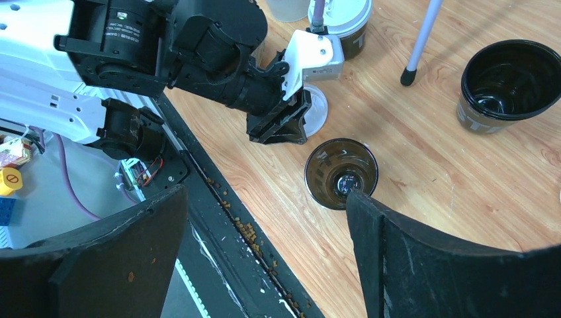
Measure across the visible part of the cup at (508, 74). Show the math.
Actual size ≈ 9.3 cm
Edges: (508, 40), (508, 126)
Apparent size = 126 - 40 = 86 px
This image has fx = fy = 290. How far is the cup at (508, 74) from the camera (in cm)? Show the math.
Depth = focal length * actual size / apparent size = 290 * 9.3 / 86 = 31.4 cm
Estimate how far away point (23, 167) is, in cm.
70.3
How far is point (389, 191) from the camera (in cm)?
40.7
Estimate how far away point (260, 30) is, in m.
0.244
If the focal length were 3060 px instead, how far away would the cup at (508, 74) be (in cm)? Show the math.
Depth = focal length * actual size / apparent size = 3060 * 9.3 / 86 = 330.9 cm
